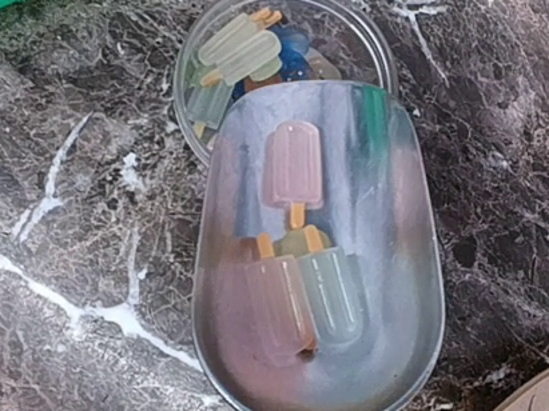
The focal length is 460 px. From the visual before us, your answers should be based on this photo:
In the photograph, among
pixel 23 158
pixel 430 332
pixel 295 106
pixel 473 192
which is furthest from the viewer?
pixel 473 192

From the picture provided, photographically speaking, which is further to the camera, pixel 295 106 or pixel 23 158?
pixel 23 158

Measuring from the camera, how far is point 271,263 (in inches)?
4.05

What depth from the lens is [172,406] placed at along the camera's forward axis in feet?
0.685

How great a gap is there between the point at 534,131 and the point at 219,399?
0.232 meters

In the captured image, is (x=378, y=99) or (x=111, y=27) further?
(x=111, y=27)

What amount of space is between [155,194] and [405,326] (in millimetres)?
148

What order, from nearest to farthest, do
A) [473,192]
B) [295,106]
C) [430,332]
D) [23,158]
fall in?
[430,332]
[295,106]
[23,158]
[473,192]

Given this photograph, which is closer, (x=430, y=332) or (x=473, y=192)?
(x=430, y=332)

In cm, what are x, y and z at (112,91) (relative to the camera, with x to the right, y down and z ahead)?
(-8.0, -5.6, 21.2)

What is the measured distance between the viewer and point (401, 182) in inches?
4.36

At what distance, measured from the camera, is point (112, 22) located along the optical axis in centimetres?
21.3

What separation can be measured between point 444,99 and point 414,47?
0.108 feet

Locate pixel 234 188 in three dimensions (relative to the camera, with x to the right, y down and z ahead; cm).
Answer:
(-1.0, -0.4, 11.0)

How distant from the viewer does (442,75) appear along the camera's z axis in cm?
23.2

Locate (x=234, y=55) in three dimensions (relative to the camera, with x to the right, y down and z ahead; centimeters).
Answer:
(-1.6, -5.9, 17.3)

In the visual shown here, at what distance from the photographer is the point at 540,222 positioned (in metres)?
0.237

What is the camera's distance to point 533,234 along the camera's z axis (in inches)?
9.28

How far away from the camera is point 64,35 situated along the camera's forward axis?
8.26 inches

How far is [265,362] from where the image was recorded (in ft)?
0.308

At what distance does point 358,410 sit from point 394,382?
0.033 ft

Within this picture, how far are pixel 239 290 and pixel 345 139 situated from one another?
46 millimetres
